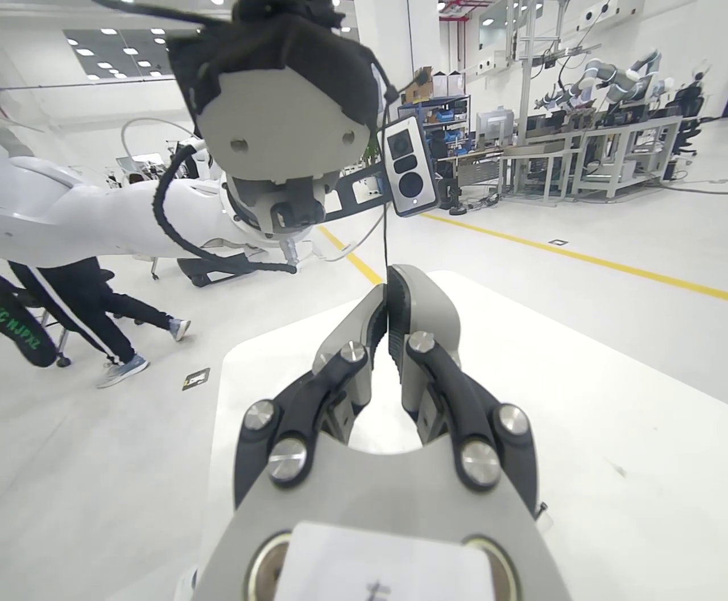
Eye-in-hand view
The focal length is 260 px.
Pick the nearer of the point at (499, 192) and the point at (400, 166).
point at (400, 166)

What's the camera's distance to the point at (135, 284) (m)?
3.02

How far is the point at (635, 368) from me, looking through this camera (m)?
0.38

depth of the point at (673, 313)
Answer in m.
1.36

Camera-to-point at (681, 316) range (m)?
1.34

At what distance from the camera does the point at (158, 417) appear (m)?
1.37

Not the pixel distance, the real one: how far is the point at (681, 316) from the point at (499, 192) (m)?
2.82

